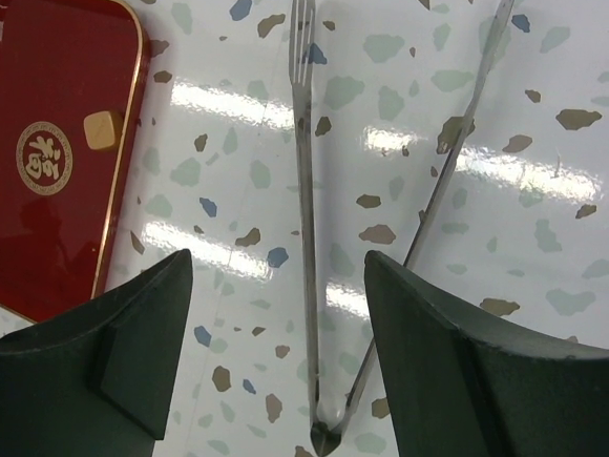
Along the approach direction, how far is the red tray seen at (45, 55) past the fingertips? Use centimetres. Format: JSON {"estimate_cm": 20.0}
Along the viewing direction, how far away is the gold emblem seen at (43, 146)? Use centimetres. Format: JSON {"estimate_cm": 31.0}
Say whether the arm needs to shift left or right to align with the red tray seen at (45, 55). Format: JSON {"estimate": "left"}
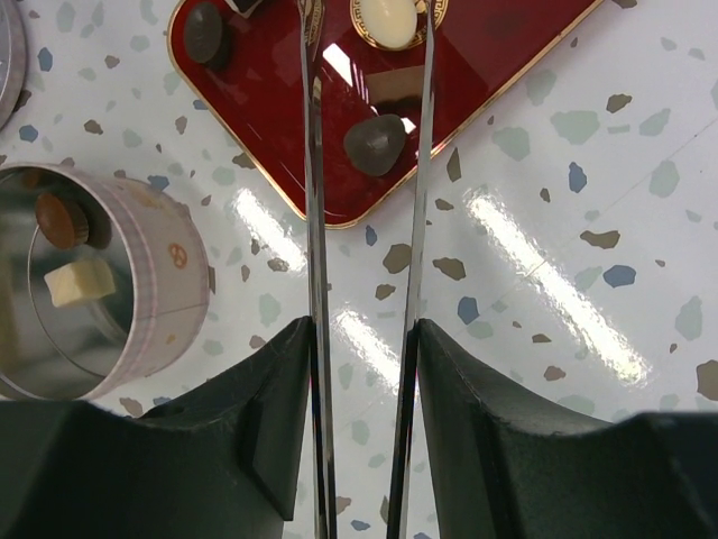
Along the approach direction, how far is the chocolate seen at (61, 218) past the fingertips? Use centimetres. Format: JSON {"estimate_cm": 11.8}
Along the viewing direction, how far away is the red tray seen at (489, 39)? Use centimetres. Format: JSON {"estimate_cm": 23.6}
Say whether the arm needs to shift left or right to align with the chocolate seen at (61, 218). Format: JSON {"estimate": "left"}
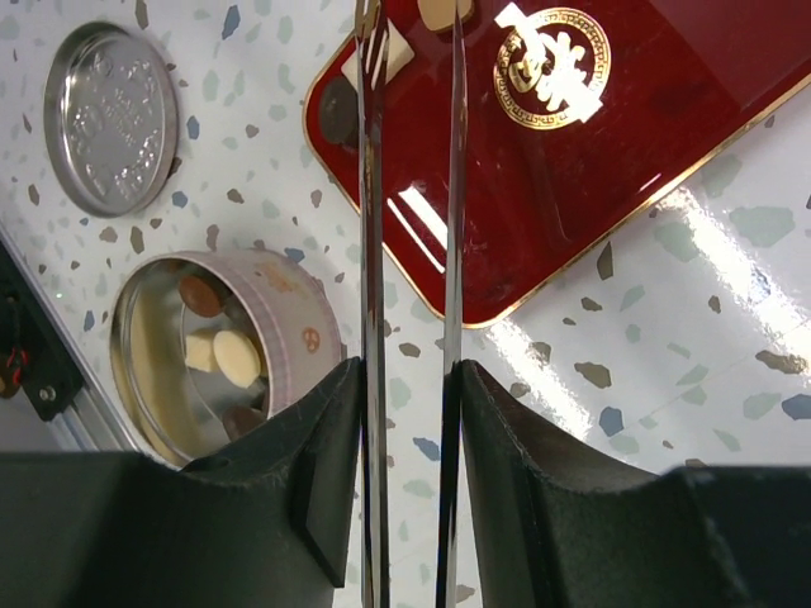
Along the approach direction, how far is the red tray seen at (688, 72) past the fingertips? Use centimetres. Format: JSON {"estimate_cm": 13.8}
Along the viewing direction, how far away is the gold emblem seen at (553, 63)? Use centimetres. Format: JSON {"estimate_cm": 23.9}
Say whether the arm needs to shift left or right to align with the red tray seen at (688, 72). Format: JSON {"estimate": "right"}
